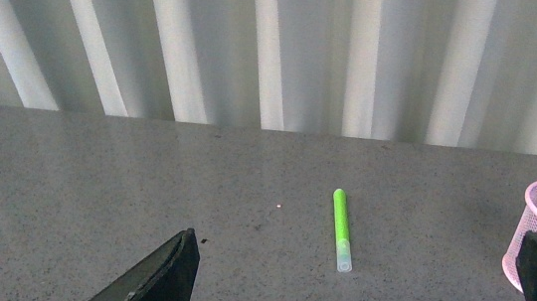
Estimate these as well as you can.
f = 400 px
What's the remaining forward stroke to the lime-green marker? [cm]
~24.8 centimetres

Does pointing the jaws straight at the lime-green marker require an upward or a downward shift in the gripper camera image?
Down

